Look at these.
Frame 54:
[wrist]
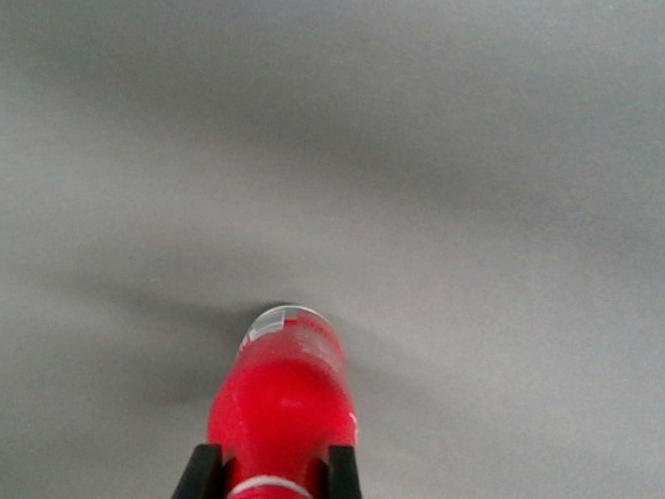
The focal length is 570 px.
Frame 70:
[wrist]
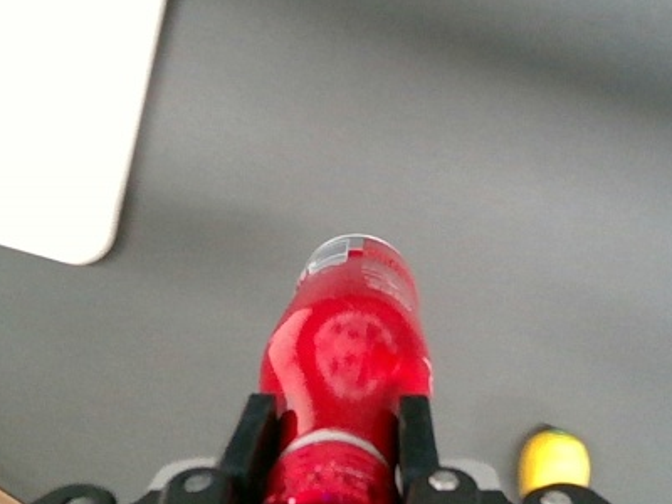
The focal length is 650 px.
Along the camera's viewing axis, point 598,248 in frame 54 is 313 mm out.
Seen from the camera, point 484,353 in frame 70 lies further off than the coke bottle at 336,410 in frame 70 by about 425 mm.
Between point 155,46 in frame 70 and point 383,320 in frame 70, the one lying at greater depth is point 155,46 in frame 70.
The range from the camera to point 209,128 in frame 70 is 531 mm.
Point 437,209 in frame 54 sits 306 mm from the camera.
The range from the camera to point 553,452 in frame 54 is 323 mm.
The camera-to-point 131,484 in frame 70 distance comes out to 610 mm.
